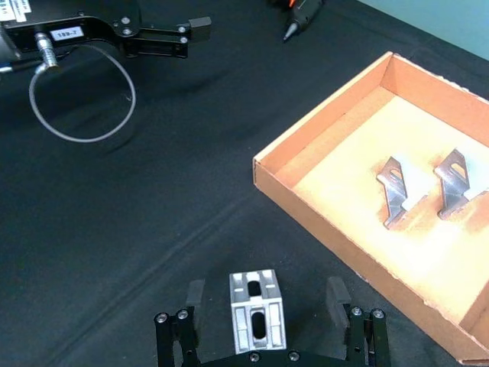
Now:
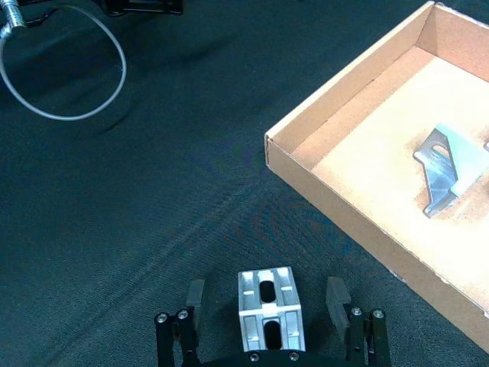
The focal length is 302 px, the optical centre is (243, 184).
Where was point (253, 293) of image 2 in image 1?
[242, 290]
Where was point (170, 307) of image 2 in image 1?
[170, 307]
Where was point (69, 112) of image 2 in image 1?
[82, 134]
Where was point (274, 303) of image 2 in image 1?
[260, 296]
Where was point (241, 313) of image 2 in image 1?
[233, 304]
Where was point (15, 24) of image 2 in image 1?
[50, 64]
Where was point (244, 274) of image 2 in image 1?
[234, 275]
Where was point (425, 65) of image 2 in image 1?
[387, 102]
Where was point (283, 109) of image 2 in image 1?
[269, 136]
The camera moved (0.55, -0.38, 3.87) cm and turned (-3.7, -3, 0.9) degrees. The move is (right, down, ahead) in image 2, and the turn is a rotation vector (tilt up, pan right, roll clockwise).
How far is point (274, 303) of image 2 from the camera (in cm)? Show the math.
Match in image 1: (260, 296)
Lens distortion: small
Corrected for the turn = (260, 296) rotated by (3.7, 3, -0.9) degrees = (277, 274)
Shift in y = 274 - 303 = -29 px
Pixels from centre = 274 - 184 = 90 px
Depth = (focal length * move down - pixels from centre * move ahead) / shift = (302 * (-0.38) - 90 * 3.87) / (-29) = (-114.76 - 348.3) / (-29) = -463.06 / (-29) = 16.0 cm
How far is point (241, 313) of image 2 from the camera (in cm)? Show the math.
Match in image 1: (233, 304)
Lens distortion: small
Corrected for the turn = (233, 304) rotated by (3.7, 3, -0.9) degrees = (251, 282)
Shift in y = 282 - 313 = -31 px
Pixels from centre = 282 - 184 = 98 px
Depth = (focal length * move down - pixels from centre * move ahead) / shift = (302 * (-0.38) - 98 * 3.87) / (-31) = (-114.76 - 379.26) / (-31) = -494.02 / (-31) = 15.9 cm
